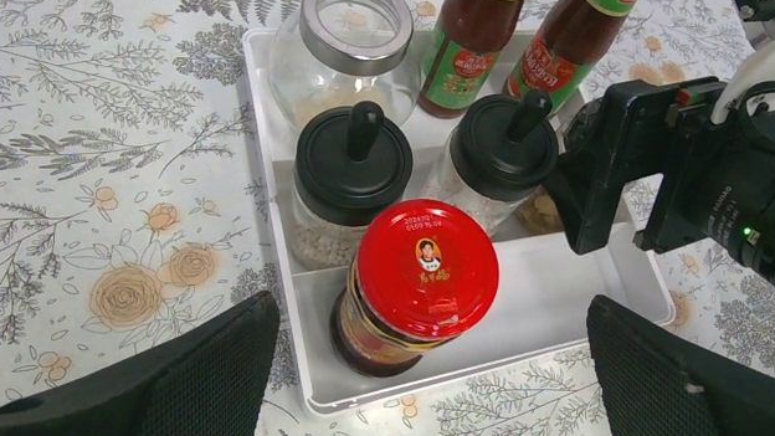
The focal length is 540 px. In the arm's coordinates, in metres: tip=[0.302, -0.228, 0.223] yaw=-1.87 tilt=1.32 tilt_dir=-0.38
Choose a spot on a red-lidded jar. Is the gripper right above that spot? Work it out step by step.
Red-lidded jar: at (415, 298)
Where the gripper would land: (345, 394)
Offset right in the picture ≈ 0.014 m
Offset up in the picture ≈ 0.026 m
Picture right, in the arm's axes = (cos(yaw), sin(yaw)) = (cos(-1.87), sin(-1.87)) = (-0.295, -0.956)
Picture up, in the arm's axes = (-sin(yaw), cos(yaw)) = (0.956, -0.295)
Move = offset right × picture right + offset up × picture up = 0.014 × (-0.295, -0.956) + 0.026 × (0.956, -0.295) = (0.021, -0.021) m
Target = tip + move = (0.302, -0.228) + (0.021, -0.021) = (0.323, -0.249) m
Length of the move = √(0.021² + (-0.021)²) = 0.030 m
Lined up (within 0.02 m)? 0.030 ≥ 0.02, so no
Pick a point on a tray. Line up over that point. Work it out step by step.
Tray: at (533, 324)
Where the gripper would land: (345, 394)
Offset right in the picture ≈ 0.139 m
Offset up in the picture ≈ 0.062 m
Picture right, in the arm's axes = (cos(yaw), sin(yaw)) = (cos(-1.87), sin(-1.87)) = (-0.295, -0.956)
Picture up, in the arm's axes = (-sin(yaw), cos(yaw)) = (0.956, -0.295)
Move = offset right × picture right + offset up × picture up = 0.139 × (-0.295, -0.956) + 0.062 × (0.956, -0.295) = (0.018, -0.151) m
Target = tip + move = (0.302, -0.228) + (0.018, -0.151) = (0.320, -0.379) m
Length of the move = √(0.018² + (-0.151)²) = 0.152 m
Lined up before moving (within 0.02 m)? 0.152 ≥ 0.02, so no
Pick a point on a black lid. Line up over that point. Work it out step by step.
Black lid: at (353, 163)
Where the gripper would land: (345, 394)
Offset right in the picture ≈ -0.014 m
Offset up in the picture ≈ 0.104 m
Picture right, in the arm's axes = (cos(yaw), sin(yaw)) = (cos(-1.87), sin(-1.87)) = (-0.295, -0.956)
Picture up, in the arm's axes = (-sin(yaw), cos(yaw)) = (0.956, -0.295)
Move = offset right × picture right + offset up × picture up = -0.014 × (-0.295, -0.956) + 0.104 × (0.956, -0.295) = (0.104, -0.017) m
Target = tip + move = (0.302, -0.228) + (0.104, -0.017) = (0.406, -0.245) m
Length of the move = √(0.104² + (-0.017)²) = 0.105 m
Lined up before moving (within 0.02 m)? 0.105 ≥ 0.02, so no
